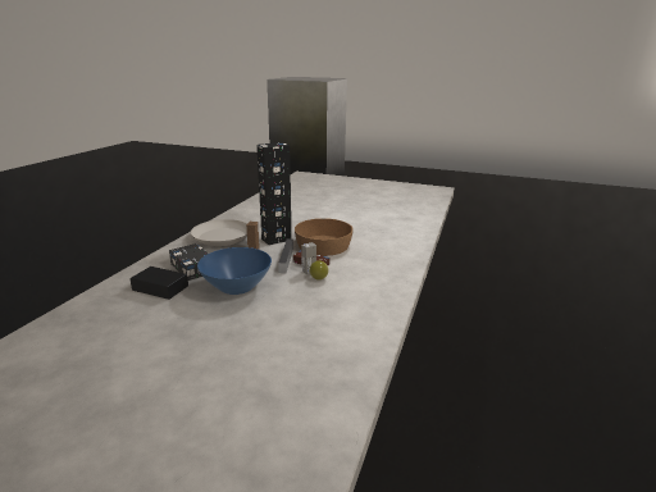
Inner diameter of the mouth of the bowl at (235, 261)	139 mm
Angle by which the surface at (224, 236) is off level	6°
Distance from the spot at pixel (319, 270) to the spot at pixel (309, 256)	48 mm
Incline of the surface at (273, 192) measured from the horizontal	90°
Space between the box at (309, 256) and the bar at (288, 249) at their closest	33 mm
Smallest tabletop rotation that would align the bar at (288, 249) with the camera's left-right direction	87°
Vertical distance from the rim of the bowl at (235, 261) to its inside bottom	53 mm
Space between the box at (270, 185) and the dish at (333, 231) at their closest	15 mm
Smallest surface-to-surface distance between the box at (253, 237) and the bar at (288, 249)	62 mm
